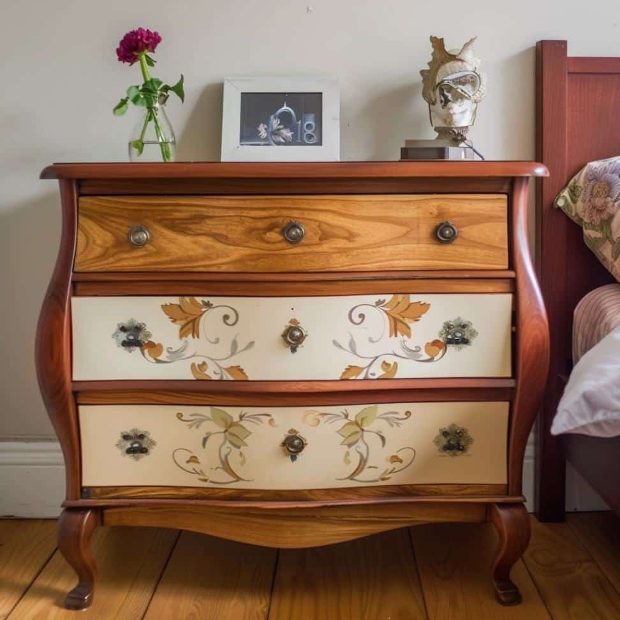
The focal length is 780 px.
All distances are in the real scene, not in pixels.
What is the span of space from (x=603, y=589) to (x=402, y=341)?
0.65m

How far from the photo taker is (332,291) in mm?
1325

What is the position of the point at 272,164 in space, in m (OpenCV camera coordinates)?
(-0.06, -0.24, 1.28)

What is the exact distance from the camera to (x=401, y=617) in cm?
140

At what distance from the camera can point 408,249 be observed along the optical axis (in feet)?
4.34

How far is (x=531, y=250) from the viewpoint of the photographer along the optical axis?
1795 mm

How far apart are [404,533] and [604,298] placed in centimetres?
67

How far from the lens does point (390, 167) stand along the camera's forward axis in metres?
1.28

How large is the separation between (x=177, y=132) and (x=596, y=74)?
0.95 m

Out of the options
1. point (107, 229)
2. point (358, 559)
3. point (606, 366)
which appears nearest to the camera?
point (606, 366)

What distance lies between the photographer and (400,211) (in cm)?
132

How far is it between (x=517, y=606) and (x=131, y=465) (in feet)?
2.47

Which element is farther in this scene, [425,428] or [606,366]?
[425,428]

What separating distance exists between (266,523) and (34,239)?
2.90 feet

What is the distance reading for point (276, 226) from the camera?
1.32m

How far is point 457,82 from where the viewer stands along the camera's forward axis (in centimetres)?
159

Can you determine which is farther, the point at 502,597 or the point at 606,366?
the point at 502,597

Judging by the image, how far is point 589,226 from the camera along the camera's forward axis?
163 centimetres

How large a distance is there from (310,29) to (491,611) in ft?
4.15

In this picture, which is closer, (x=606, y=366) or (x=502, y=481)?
(x=606, y=366)

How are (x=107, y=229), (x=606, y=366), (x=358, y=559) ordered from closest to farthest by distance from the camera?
(x=606, y=366) → (x=107, y=229) → (x=358, y=559)

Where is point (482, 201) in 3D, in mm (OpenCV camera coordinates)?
(294, -186, 1328)

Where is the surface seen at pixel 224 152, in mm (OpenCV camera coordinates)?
(-188, -345, 1707)
